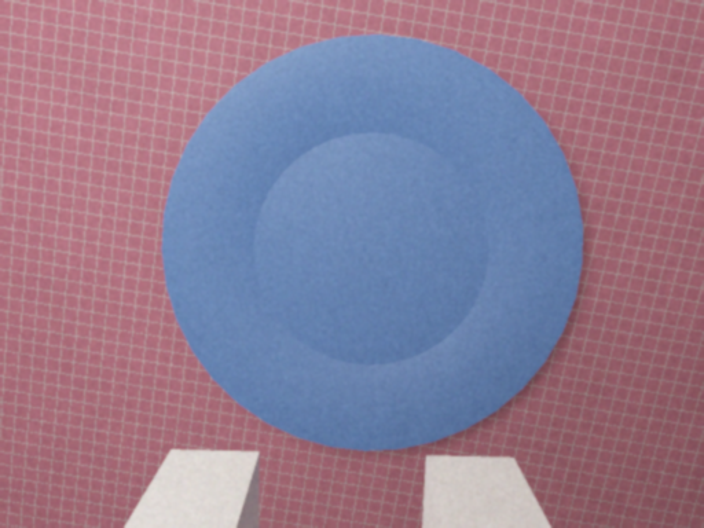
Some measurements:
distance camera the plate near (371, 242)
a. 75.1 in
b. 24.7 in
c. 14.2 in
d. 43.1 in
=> c
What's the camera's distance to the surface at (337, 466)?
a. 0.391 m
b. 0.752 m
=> a
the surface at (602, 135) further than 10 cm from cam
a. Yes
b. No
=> a
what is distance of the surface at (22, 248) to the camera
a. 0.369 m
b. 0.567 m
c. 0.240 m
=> a
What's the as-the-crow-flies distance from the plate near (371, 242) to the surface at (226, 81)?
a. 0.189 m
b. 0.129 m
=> b
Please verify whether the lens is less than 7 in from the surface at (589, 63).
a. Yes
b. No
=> b
